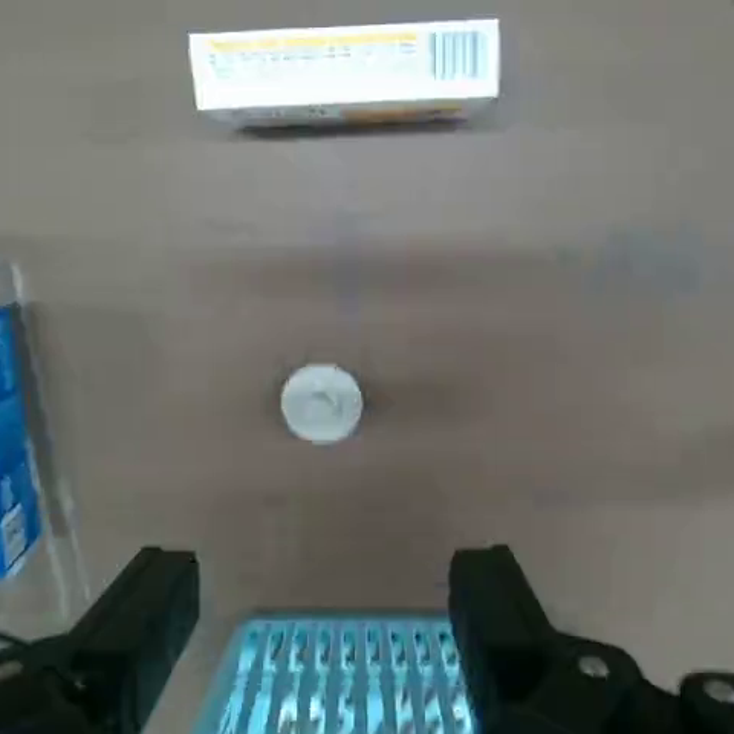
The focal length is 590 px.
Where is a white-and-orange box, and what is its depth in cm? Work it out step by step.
Position in the image: (344, 71)
Endpoints: (193, 86), (500, 71)
Apparent size = sqrt((500 - 193)**2 + (86 - 71)**2) = 307 px
Physical size ~ 15.7 cm
Depth = focal length * physical size / apparent size = 590 * 15.7 / 307 = 30.2 cm
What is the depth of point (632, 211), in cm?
41.0
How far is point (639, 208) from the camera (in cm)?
41.0
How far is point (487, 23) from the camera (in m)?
0.293
